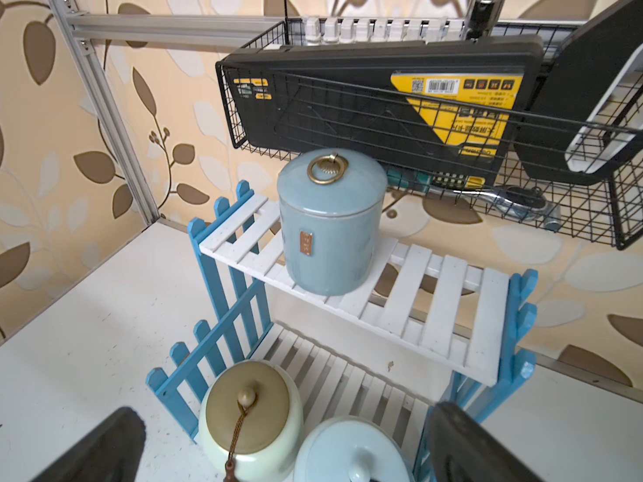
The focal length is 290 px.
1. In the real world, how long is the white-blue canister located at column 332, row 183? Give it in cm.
10.7 cm
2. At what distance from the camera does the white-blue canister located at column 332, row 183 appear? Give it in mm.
199 mm
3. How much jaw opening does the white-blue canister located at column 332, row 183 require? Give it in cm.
7.2 cm
